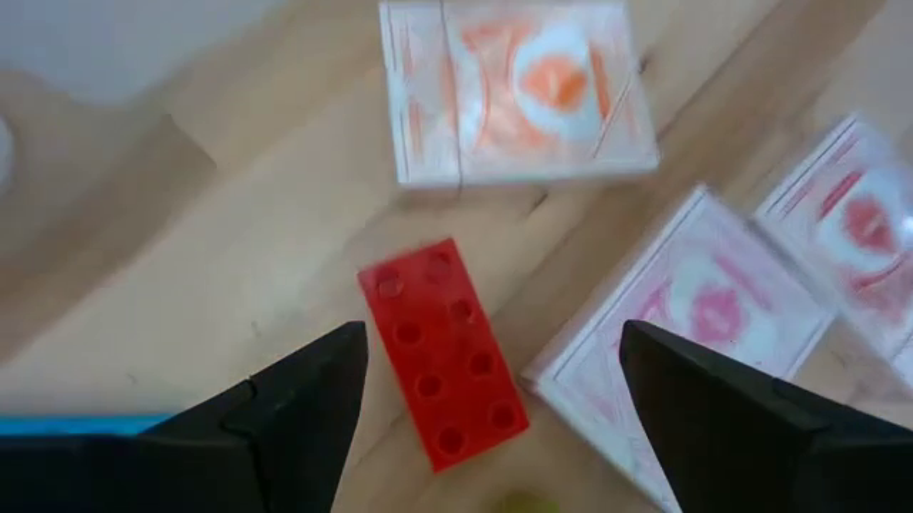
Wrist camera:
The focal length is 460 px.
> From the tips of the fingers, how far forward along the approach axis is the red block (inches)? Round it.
1 inch
